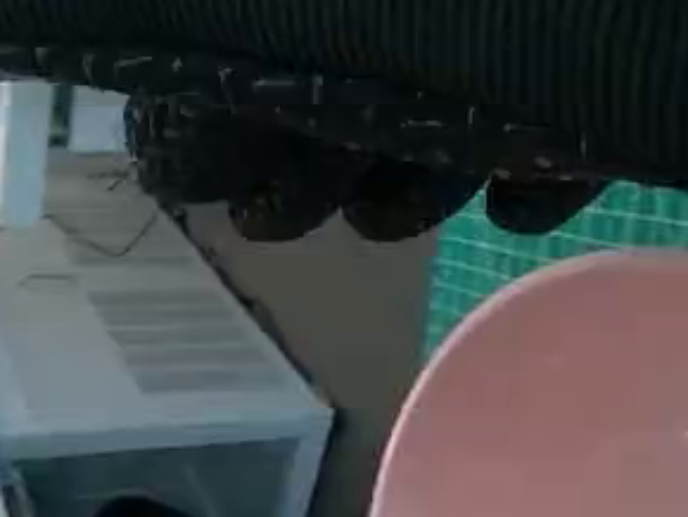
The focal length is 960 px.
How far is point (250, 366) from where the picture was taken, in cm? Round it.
Approximately 202cm.
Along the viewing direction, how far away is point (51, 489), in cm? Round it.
Its depth is about 174cm.
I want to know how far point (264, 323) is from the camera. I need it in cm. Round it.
Point (264, 323) sits about 222cm away.
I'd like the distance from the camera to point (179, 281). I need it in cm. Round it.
Looks like 237cm.
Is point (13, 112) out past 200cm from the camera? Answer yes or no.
No
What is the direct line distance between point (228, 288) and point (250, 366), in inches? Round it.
Straight line: 15in.
